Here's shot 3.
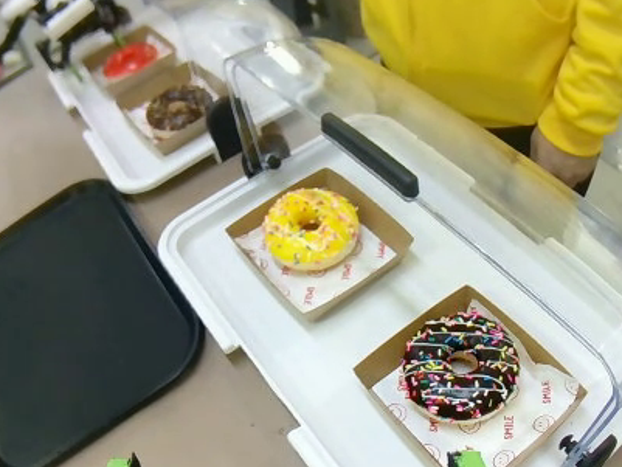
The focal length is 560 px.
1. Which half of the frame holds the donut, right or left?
Right.
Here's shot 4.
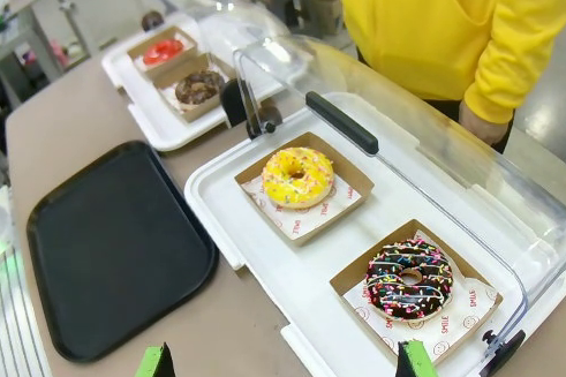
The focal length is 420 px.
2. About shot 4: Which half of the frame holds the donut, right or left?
Right.
